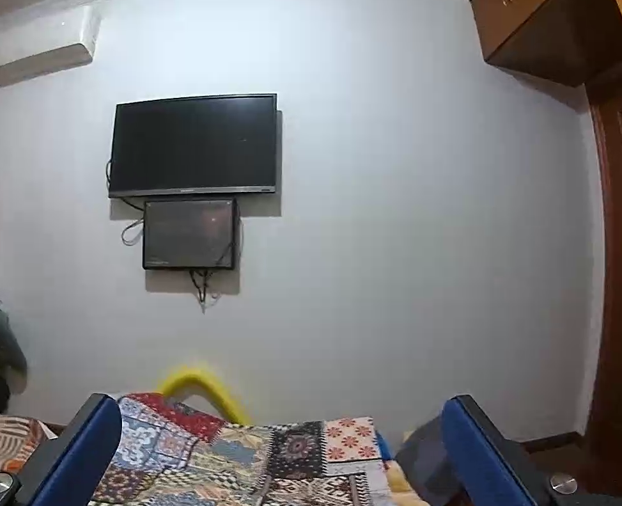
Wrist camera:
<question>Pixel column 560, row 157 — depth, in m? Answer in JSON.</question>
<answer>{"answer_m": 1.75}</answer>
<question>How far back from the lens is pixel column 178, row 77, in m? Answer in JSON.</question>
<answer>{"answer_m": 1.63}</answer>
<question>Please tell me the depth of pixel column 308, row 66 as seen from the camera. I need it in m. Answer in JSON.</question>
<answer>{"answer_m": 1.67}</answer>
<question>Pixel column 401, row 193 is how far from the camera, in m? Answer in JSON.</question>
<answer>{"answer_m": 1.68}</answer>
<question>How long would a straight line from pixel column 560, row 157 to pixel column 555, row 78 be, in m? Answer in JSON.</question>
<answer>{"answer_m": 0.46}</answer>
